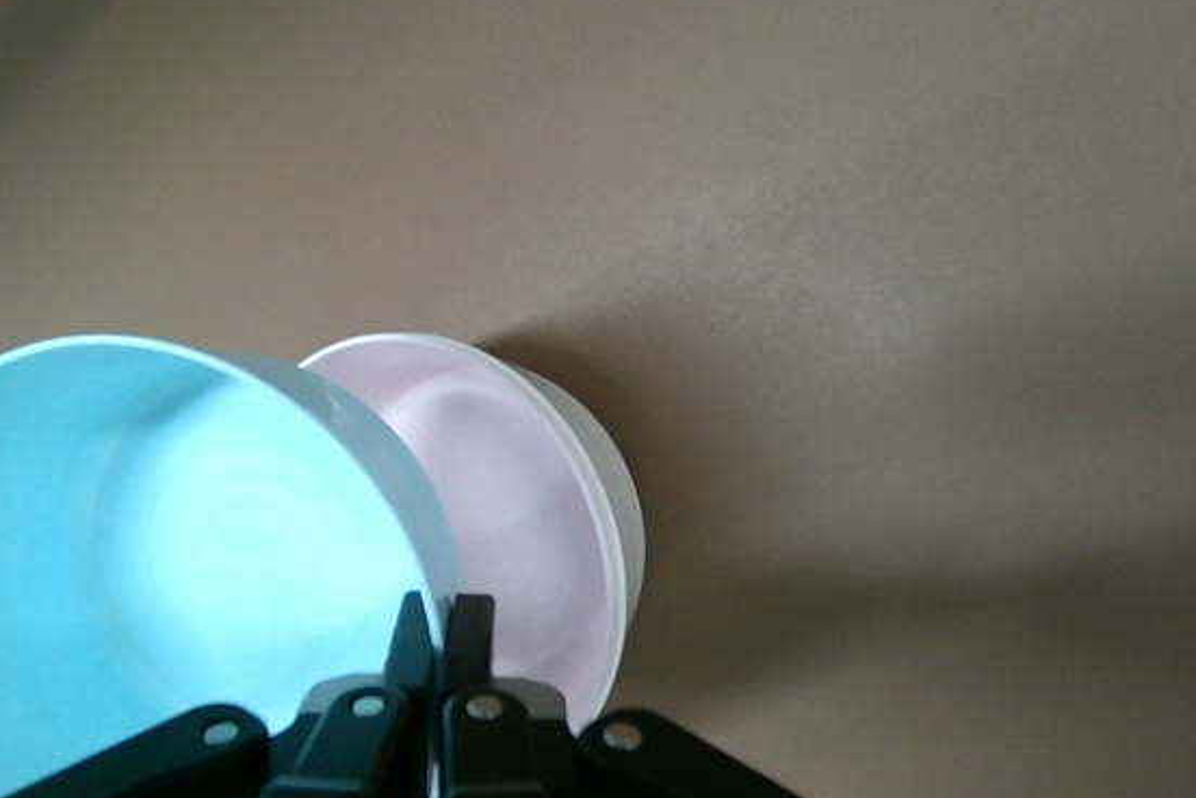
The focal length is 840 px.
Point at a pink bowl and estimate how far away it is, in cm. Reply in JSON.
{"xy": [503, 469], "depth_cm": 25.3}
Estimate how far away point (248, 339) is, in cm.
30.9
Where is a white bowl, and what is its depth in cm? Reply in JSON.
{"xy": [614, 491], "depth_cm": 22.0}
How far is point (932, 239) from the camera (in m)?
0.198
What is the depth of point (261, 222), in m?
0.304
